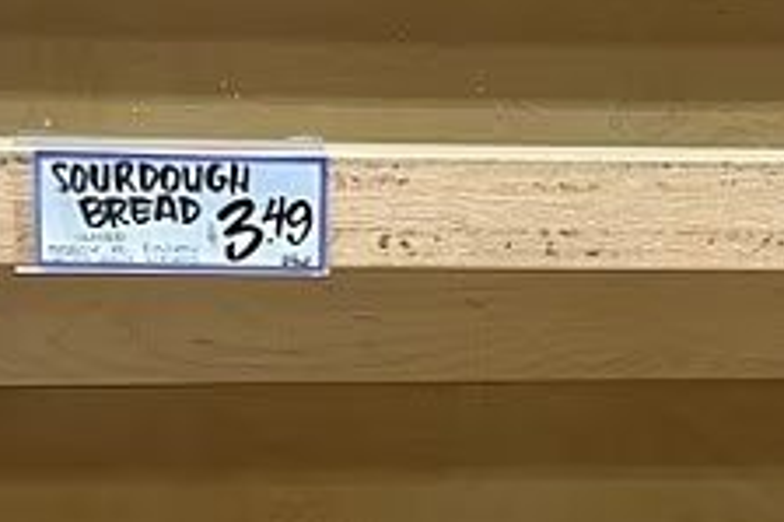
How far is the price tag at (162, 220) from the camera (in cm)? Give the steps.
Endpoints: (32, 213), (330, 213)
True size ≈ 14.6 cm
Size in the image = 330 - 32 = 298 px
Focal length ≈ 2360 px
Depth = focal length × true size / size in the image = 2360 × 14.6 / 298 = 115.6 cm
